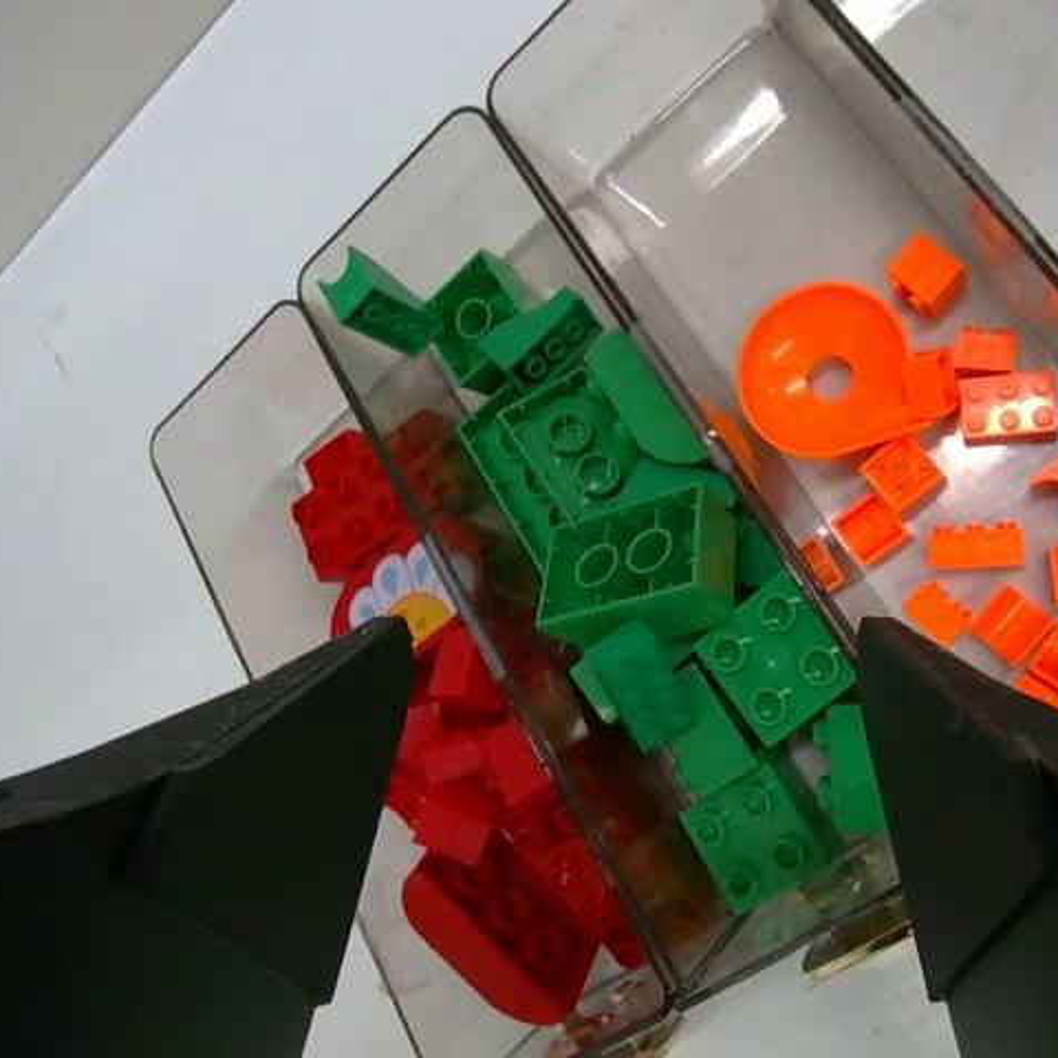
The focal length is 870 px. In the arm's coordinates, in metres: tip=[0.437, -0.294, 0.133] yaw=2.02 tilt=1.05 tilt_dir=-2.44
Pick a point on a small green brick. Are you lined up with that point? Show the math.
Small green brick: pixel (369, 298)
Where the gripper would land if it went straight down: (745, 633)
Error right in the image ≈ -0.107 m
Error up in the image ≈ 0.097 m
Image right, in the arm's axes = (cos(yaw), sin(yaw)) = (cos(2.02), sin(2.02)) = (-0.434, 0.901)
Image up, in the arm's axes = (-sin(yaw), cos(yaw)) = (-0.901, -0.434)
Move = error right × image right + error up × image up = -0.107 × (-0.434, 0.901) + 0.097 × (-0.901, -0.434) = (-0.041, -0.139) m
Goal = tip + move = (0.437, -0.294) + (-0.041, -0.139) = (0.396, -0.433) m
Length of the move = √((-0.041)² + (-0.139)²) = 0.145 m
Lined up (within 0.02 m)? 0.145 ≥ 0.02, so no
